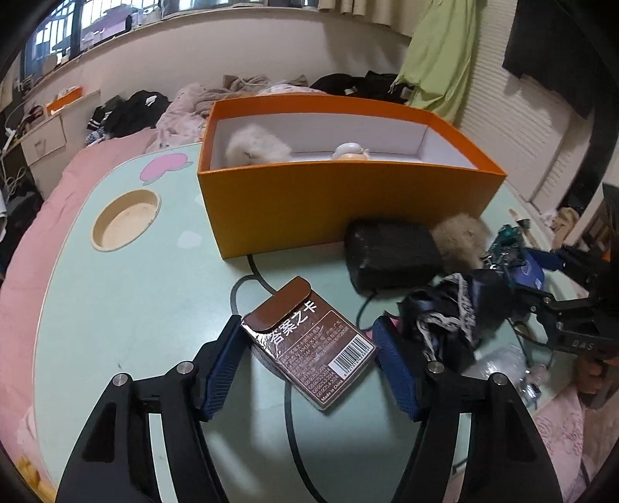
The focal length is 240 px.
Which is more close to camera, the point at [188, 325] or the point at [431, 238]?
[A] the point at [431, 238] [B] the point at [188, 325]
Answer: B
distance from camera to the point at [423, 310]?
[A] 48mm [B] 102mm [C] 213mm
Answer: B
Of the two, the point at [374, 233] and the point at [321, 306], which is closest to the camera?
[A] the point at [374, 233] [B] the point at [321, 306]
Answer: B
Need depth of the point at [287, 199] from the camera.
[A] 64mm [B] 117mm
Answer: B
